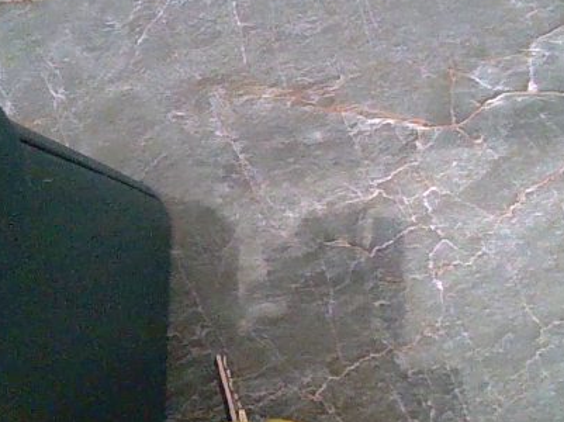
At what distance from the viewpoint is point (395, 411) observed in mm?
108

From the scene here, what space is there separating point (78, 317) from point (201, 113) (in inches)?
2.29

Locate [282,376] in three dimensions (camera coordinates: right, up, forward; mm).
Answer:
(0, -34, 111)

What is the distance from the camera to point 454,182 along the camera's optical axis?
0.369 ft

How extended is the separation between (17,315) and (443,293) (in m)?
0.080

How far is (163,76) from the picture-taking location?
0.395 feet

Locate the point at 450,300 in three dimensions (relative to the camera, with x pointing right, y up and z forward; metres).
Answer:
(0.034, -0.018, 0.110)

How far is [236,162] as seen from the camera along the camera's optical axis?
117 mm

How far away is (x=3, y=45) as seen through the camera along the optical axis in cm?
12.5

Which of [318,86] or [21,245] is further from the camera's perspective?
[318,86]

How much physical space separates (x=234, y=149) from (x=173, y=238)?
0.023 m

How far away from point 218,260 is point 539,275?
6.4 centimetres

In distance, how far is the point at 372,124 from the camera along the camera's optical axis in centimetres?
11.5

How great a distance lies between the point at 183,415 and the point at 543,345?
74 mm

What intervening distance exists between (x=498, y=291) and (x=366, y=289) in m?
0.026

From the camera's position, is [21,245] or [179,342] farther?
[179,342]

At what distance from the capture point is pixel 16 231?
6.0cm

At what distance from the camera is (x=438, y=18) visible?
4.59 inches

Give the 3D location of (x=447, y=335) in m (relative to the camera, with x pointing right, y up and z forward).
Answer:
(0.033, -0.025, 0.109)

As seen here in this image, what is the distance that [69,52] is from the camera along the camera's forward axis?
0.123m

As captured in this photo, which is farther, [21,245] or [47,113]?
[47,113]
